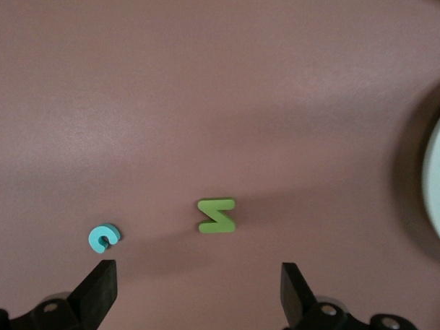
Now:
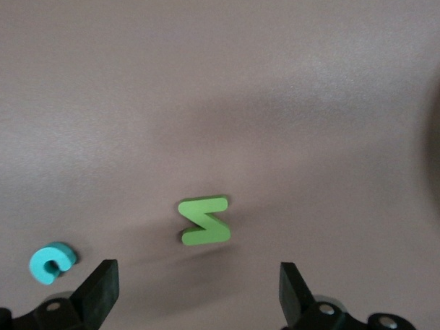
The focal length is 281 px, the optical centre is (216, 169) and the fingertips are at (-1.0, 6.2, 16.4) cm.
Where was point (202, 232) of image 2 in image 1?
[214, 224]
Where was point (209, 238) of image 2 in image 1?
[219, 229]
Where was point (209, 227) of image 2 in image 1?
[220, 220]
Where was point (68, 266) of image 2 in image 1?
[115, 241]
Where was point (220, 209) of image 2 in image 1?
[228, 208]
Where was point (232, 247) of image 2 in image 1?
[236, 236]
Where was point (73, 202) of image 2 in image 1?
[120, 195]
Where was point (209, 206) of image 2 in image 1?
[220, 205]
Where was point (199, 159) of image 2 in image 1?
[216, 169]
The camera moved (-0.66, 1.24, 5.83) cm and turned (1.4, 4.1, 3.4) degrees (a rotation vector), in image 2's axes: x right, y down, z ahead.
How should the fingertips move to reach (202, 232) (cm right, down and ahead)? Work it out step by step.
Same point in image 1: (214, 224)
Lens distortion: small
Corrected for the turn = (214, 224) rotated by (-1.4, -4.1, -3.4) degrees = (197, 232)
Shift in x = 197 - 202 = -5 px, too small to triangulate
Estimated depth ≈ 18.3 cm
Right of the camera = (x - centre x) * depth / focal length = (202 - 216) * 18.3 / 281 = -0.9 cm
Down from the camera = (y - centre y) * depth / focal length = (232 - 169) * 18.3 / 281 = 4.1 cm
Offset = (right, down, depth) - fingertips = (-0.9, 4.1, 18.3) - (-1.0, 6.2, 16.4) = (0.1, -2.1, 1.9) cm
Between the fingers? no
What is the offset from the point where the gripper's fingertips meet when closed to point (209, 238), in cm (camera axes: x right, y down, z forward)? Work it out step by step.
Same point in image 1: (219, 229)
Lens distortion: small
Corrected for the turn = (219, 229) rotated by (-1.4, -4.1, -3.4) degrees = (203, 237)
Shift in x = 203 - 209 = -6 px, too small to triangulate
Estimated depth ≈ 18.4 cm
Right of the camera = (x - centre x) * depth / focal length = (209 - 216) * 18.4 / 281 = -0.5 cm
Down from the camera = (y - centre y) * depth / focal length = (238 - 169) * 18.4 / 281 = 4.5 cm
Offset = (right, down, depth) - fingertips = (-0.5, 4.5, 18.4) - (-1.0, 6.2, 16.4) = (0.5, -1.7, 2.0) cm
Between the fingers? no
